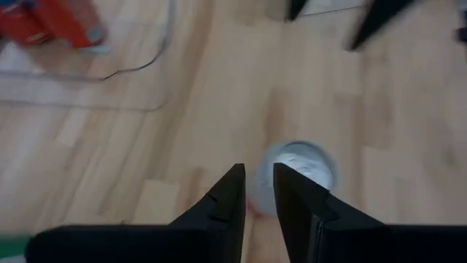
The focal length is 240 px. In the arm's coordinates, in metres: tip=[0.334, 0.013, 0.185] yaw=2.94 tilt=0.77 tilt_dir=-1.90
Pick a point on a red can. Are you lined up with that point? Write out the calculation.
Red can: pixel (22, 28)
Spot straight below the gripper: (224, 213)
Offset right in the picture ≈ -0.259 m
Offset up in the picture ≈ 0.208 m
Picture right, in the arm's axes = (cos(yaw), sin(yaw)) = (cos(2.94), sin(2.94)) = (-0.980, 0.200)
Picture up, in the arm's axes = (-sin(yaw), cos(yaw)) = (-0.200, -0.980)
Move = offset right * picture right + offset up * picture up = -0.259 * (-0.980, 0.200) + 0.208 * (-0.200, -0.980) = (0.212, -0.256) m
Target = tip + move = (0.334, 0.013) + (0.212, -0.256) = (0.546, -0.243) m
Distance to move = sqrt(0.212^2 + (-0.256)^2) = 0.332 m
Lined up (within 0.02 m)? 0.332 >= 0.02, so no
